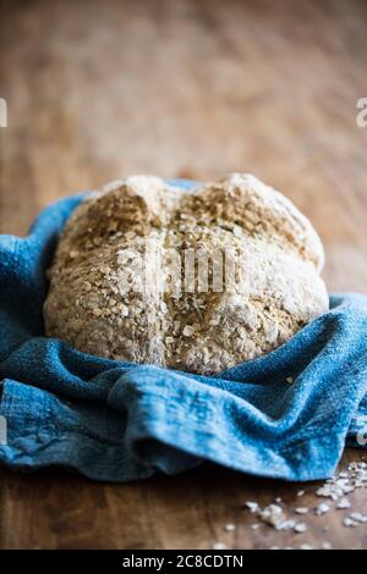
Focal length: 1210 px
1. what length is the soda bread loaf near (179,279)
Options: 9.6 centimetres | 13.5 centimetres | 19.0 centimetres
19.0 centimetres
2. Report the depth value at the soda bread loaf near (179,279).
Options: 185.6 centimetres | 84.7 centimetres | 406.7 centimetres | 38.6 centimetres
84.7 centimetres
